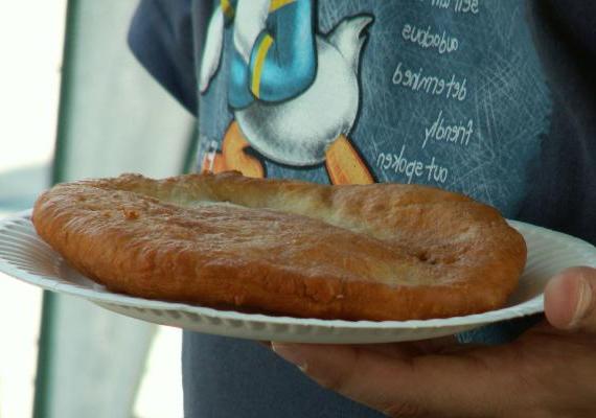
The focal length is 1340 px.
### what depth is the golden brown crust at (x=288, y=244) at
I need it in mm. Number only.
521

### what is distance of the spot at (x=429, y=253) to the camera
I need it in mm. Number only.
551

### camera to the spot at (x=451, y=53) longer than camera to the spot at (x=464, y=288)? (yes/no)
Yes.

